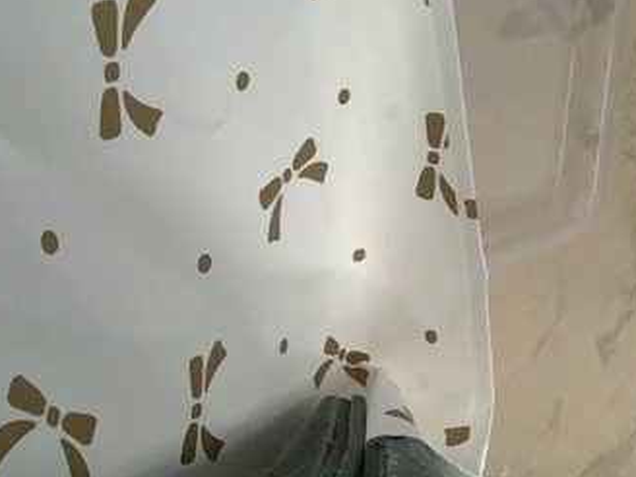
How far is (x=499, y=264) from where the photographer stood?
421 mm

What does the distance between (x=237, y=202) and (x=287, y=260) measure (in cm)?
1.2

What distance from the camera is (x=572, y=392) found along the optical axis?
51.6cm

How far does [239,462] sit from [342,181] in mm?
47

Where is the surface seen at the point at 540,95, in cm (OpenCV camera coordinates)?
(10.9, -7.0, 40.4)

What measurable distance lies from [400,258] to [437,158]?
1.8 centimetres

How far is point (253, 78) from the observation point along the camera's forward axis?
128mm

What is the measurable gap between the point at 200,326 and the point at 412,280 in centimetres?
3.8

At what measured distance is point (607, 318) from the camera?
0.519m

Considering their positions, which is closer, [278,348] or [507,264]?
[278,348]

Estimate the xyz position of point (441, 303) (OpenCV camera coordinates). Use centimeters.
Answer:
(2.2, 1.2, 14.6)

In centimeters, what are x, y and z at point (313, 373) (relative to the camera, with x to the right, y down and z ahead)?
(0.0, 2.2, 13.6)

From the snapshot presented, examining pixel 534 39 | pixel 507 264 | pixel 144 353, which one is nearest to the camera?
pixel 144 353

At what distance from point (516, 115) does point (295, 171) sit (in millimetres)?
285

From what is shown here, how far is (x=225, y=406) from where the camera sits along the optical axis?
5.05 inches

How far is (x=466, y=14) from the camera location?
0.354 metres

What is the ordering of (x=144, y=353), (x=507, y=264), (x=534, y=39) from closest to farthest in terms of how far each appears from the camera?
(x=144, y=353) → (x=534, y=39) → (x=507, y=264)

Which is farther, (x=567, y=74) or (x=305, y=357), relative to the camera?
(x=567, y=74)

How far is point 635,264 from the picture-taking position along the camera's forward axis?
522mm

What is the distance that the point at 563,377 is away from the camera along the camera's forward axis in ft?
1.648

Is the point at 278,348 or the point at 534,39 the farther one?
the point at 534,39

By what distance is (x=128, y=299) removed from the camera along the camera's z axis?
12.2cm
